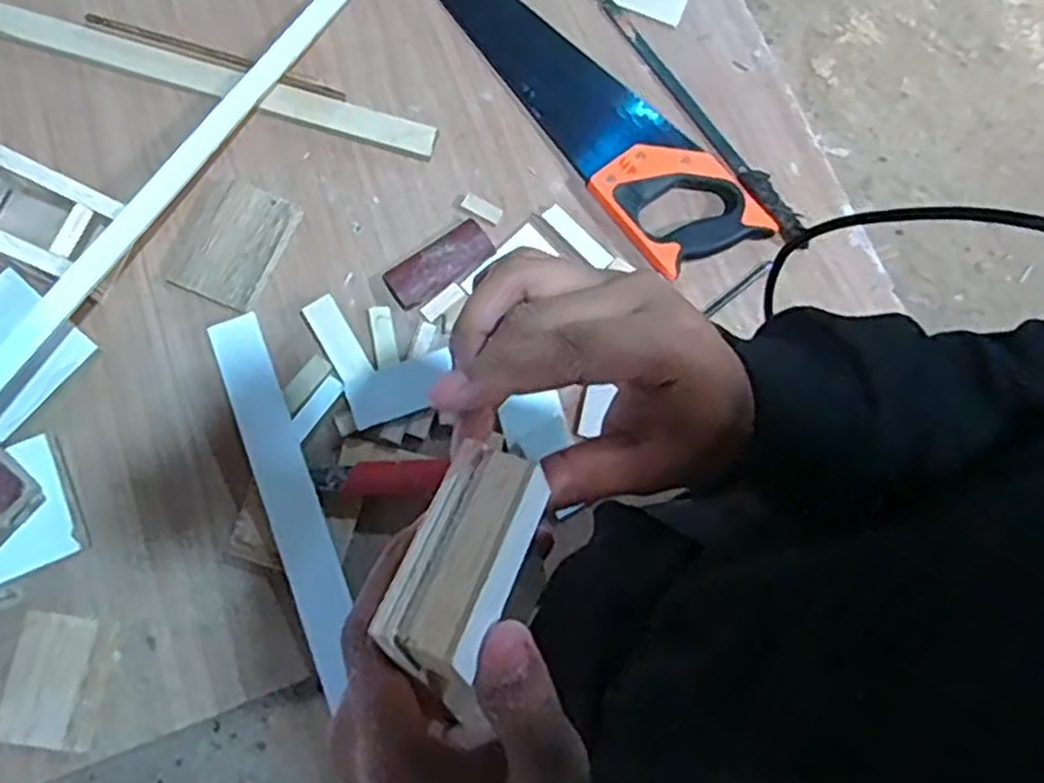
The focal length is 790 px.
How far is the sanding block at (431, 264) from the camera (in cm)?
71.9
